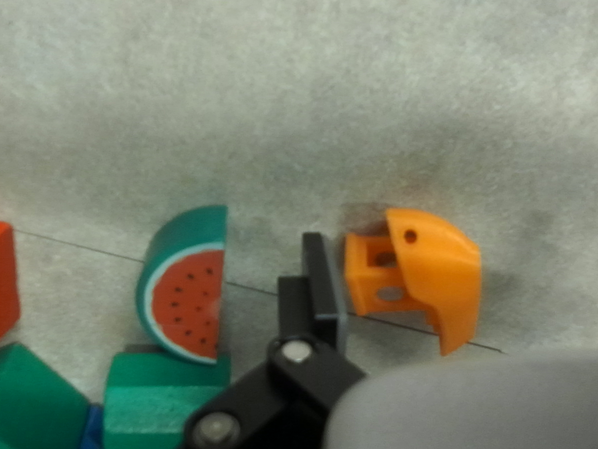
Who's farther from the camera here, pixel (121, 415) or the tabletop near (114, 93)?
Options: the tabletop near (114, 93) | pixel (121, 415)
pixel (121, 415)

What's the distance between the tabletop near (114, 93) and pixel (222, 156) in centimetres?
3.4 cm

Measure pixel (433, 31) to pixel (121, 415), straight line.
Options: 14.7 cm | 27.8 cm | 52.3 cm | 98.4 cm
14.7 cm

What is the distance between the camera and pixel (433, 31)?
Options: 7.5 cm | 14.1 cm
14.1 cm

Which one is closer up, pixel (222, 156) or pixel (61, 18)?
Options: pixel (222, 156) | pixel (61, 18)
pixel (61, 18)

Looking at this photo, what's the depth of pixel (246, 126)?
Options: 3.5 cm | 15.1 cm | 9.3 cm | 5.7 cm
15.1 cm

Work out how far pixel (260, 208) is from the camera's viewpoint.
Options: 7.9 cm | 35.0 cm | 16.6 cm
16.6 cm

